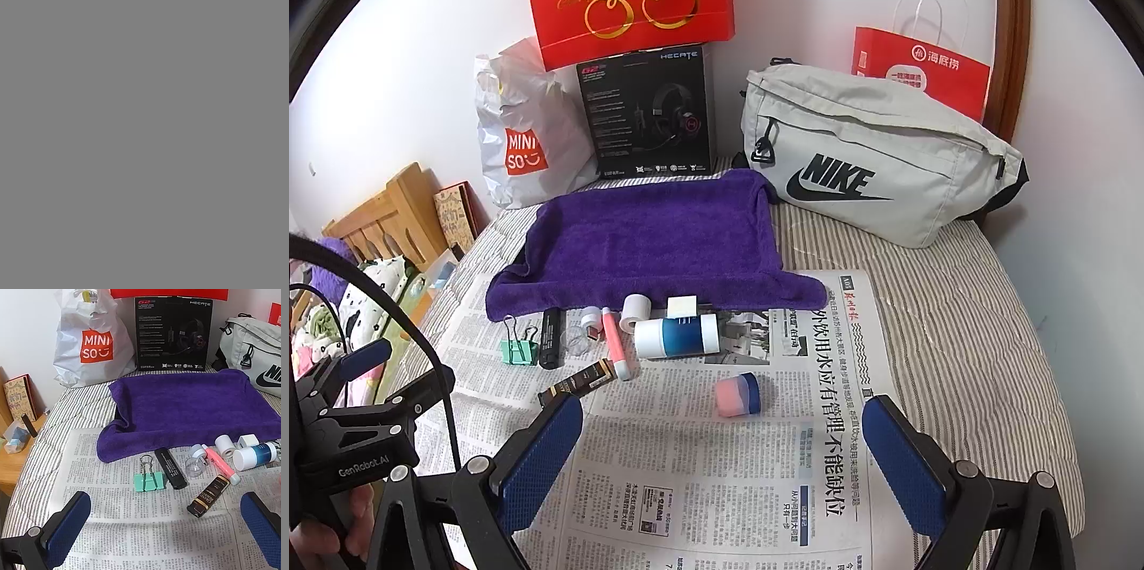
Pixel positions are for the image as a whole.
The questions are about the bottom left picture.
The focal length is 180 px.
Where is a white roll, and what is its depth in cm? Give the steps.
Location: (224, 445)
Edges: (219, 436), (230, 457)
Span in pixels = sqrt((230 - 219)**2 + (457 - 436)**2) = 24 px
Actual span ~ 4.1 cm
Distance from the camera = focal length * actual span / span in pixels = 180 * 4.1 / 24 = 30.7 cm
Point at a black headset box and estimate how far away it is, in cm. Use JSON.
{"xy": [173, 335], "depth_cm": 43.9}
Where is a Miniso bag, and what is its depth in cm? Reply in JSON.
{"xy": [90, 341], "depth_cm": 36.4}
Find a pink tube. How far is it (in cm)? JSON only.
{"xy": [220, 464], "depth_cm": 27.5}
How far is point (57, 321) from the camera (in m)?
0.435
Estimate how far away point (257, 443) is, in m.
0.293
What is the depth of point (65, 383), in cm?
44.8
